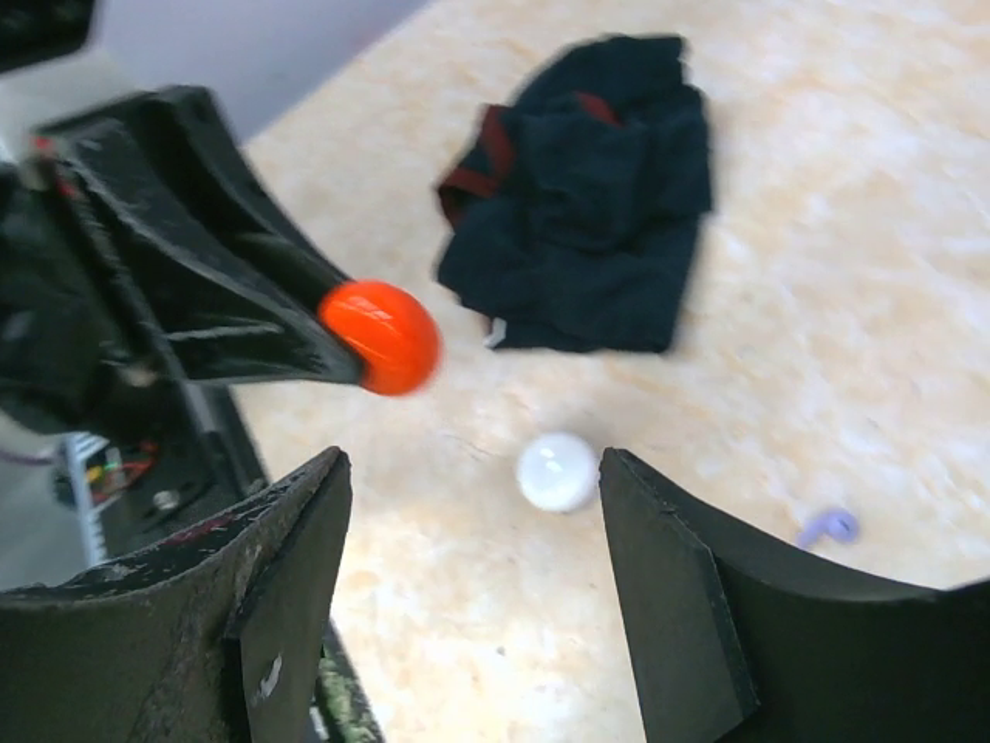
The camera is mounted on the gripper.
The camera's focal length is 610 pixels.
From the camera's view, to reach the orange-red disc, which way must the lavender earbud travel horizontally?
Left.

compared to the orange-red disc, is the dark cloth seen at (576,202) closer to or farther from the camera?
Farther.

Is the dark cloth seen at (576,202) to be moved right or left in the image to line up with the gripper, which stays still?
Left.

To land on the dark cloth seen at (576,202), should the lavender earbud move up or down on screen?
Up.

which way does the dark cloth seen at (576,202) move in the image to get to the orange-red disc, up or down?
Down.

